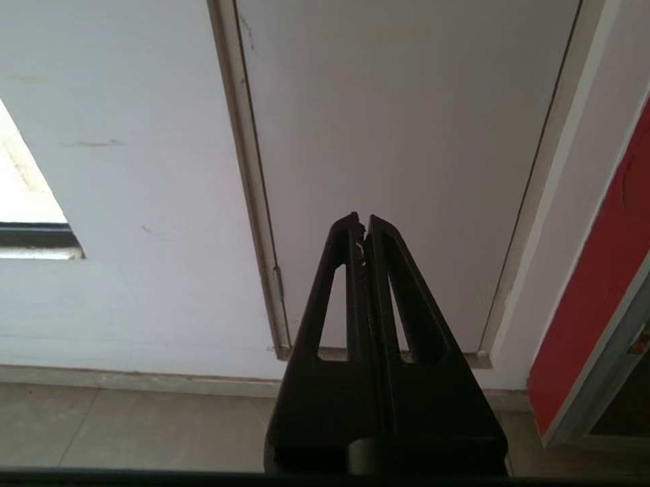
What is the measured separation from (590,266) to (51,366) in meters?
1.44

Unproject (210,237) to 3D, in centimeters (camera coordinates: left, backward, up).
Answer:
(24.0, -92.7, 1.4)

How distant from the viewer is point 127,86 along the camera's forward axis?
72.8 cm

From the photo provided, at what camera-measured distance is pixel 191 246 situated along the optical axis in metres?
0.95

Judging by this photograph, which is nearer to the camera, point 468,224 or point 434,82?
point 434,82

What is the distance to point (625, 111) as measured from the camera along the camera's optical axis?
683 mm

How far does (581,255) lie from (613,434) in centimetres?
42.8

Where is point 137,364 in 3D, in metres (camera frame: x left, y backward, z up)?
(0.539, -1.261, -0.347)

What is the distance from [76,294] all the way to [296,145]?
691 mm

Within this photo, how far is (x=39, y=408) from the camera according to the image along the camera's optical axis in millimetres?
1295

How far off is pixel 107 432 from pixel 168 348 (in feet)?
1.04

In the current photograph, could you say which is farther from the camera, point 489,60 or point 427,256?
point 427,256

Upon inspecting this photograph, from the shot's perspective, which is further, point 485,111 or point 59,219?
point 59,219

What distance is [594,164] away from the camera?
74.3cm

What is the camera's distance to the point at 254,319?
42.94 inches

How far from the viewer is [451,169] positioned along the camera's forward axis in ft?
2.67

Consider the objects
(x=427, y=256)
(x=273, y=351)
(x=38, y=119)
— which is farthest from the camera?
(x=273, y=351)

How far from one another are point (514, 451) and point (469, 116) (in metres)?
0.88

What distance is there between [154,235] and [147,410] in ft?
2.05

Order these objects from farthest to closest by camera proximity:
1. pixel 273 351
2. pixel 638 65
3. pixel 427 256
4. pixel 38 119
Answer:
pixel 273 351 > pixel 427 256 > pixel 38 119 > pixel 638 65

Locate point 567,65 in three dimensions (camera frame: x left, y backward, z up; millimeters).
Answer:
(-374, -685, 276)

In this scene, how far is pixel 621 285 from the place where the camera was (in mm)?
724

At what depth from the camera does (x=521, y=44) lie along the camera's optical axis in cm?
67.1
